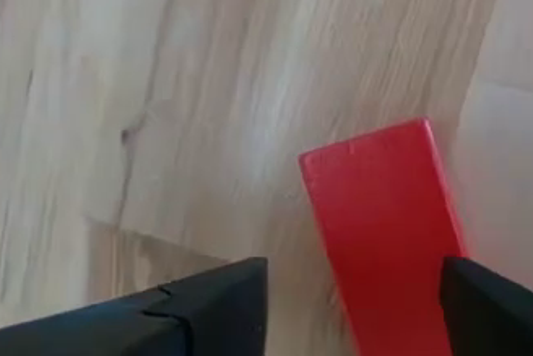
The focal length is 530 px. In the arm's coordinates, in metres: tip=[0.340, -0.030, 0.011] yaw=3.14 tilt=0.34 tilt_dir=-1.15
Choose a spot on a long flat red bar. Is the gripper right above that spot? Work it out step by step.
Long flat red bar: at (398, 283)
Going straight down, the gripper lands at: (355, 279)
Offset right in the image ≈ 0.009 m
Offset up in the image ≈ -0.001 m
Image right, in the arm's axes = (cos(yaw), sin(yaw)) = (cos(3.14), sin(3.14)) = (-1.000, 0.002)
Image up, in the arm's axes = (-sin(yaw), cos(yaw)) = (-0.002, -1.000)
Move = offset right · image right + offset up · image up = 0.009 · (-1.000, 0.002) + (-0.001) · (-0.002, -1.000) = (-0.009, 0.001) m
New position = tip + move = (0.340, -0.030) + (-0.009, 0.001) = (0.331, -0.029) m
Distance to move = √((-0.009)² + 0.001²) = 0.009 m
Lined up (within 0.02 m)? 0.009 < 0.02, so yes
